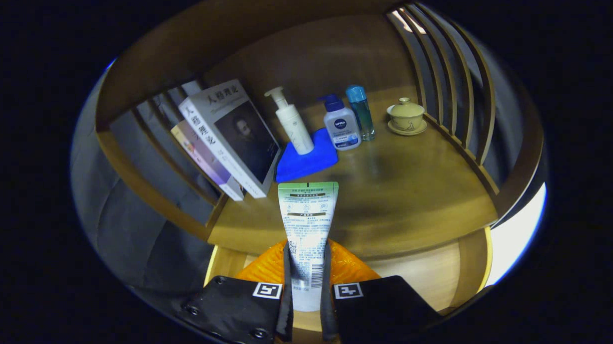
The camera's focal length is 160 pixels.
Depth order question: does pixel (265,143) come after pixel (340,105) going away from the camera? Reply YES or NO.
YES
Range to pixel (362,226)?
192 mm
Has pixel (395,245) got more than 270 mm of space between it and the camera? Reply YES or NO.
NO
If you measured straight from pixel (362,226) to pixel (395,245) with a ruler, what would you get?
54 mm
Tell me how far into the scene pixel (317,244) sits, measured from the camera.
117 mm
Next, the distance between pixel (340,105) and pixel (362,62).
156 mm
